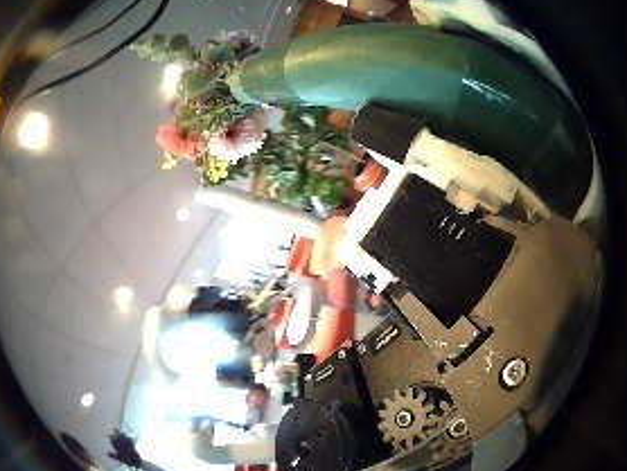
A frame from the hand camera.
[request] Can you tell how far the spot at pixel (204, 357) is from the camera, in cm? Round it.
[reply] 22 cm
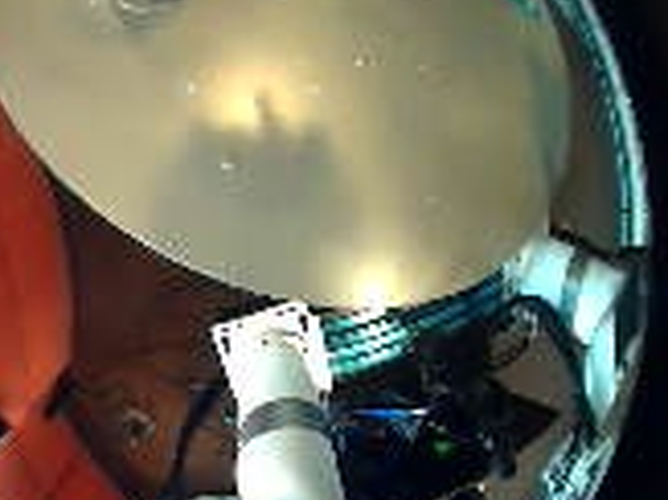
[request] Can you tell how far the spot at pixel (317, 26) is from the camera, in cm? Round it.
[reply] 29 cm
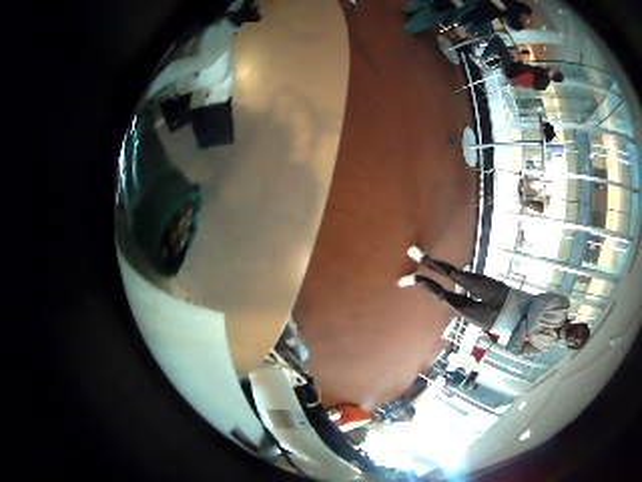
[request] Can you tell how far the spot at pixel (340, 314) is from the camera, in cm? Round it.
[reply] 106 cm
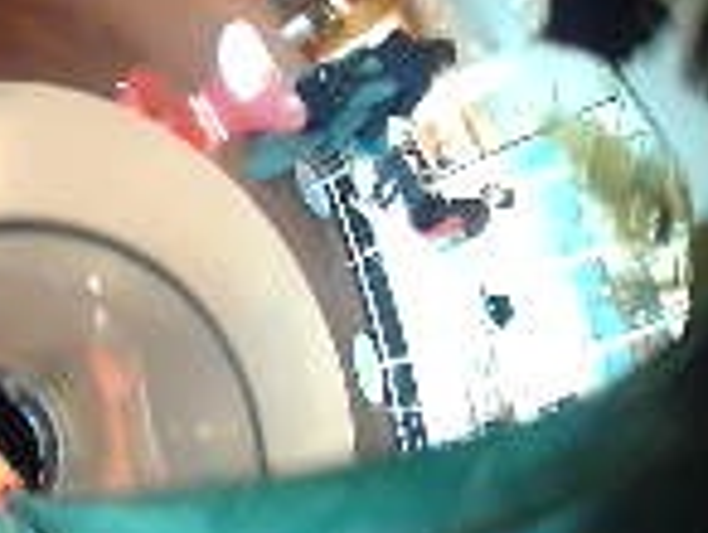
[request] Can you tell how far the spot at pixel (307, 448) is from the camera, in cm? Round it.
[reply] 54 cm
